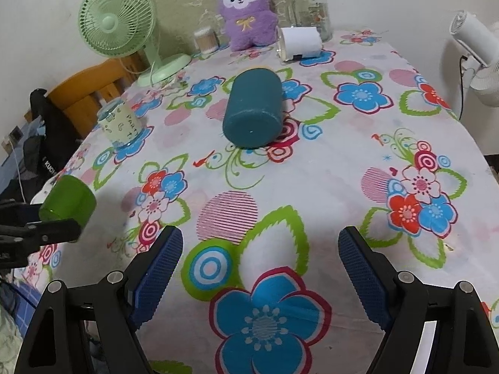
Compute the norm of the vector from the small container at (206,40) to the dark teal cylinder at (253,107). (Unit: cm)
Close to 48.6 cm.
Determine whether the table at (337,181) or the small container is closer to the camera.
The table sits closer.
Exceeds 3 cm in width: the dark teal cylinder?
Yes.
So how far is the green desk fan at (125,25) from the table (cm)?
Straight line: 54.6 cm.
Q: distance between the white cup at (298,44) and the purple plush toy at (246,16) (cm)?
They're about 20.3 cm apart.
